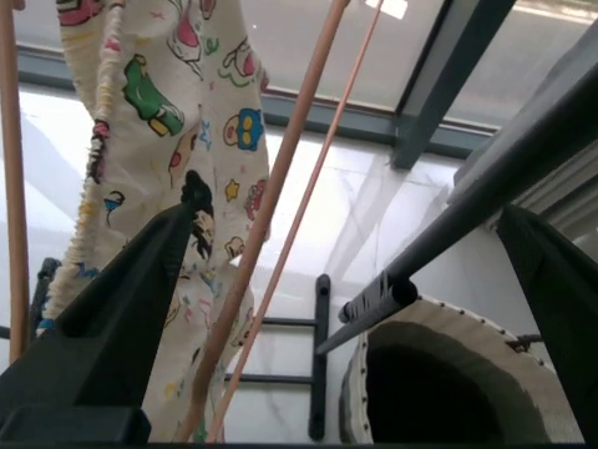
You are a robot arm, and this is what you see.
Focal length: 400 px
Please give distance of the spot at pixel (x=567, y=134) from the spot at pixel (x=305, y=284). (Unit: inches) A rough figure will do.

My estimate is 35 in.

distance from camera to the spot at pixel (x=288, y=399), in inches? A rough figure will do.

38 in, roughly.

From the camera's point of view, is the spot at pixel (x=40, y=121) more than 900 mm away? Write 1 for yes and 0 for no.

1

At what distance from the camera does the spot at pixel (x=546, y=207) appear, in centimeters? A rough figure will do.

Maybe 104 cm.

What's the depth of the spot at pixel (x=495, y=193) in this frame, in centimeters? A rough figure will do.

About 22 cm from the camera.

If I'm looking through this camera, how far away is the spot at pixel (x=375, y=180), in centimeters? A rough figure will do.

I'd estimate 115 cm.

